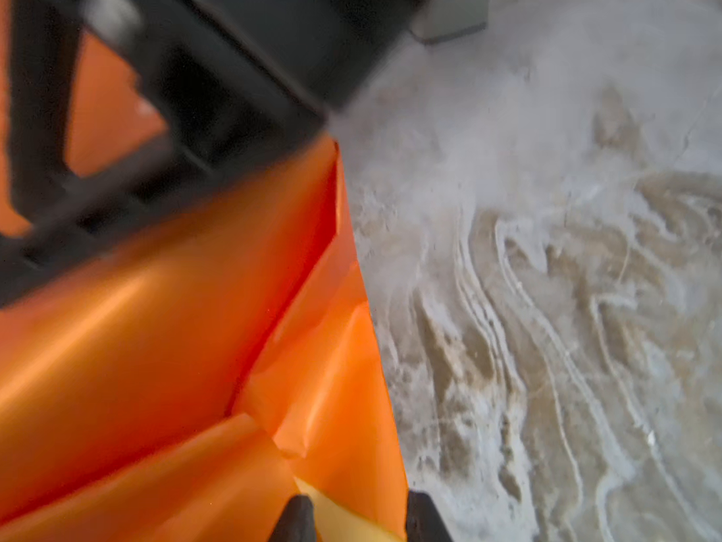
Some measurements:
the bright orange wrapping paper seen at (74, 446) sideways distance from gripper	63 mm left
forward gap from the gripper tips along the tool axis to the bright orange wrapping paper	8 mm
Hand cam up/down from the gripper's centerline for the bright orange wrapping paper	up
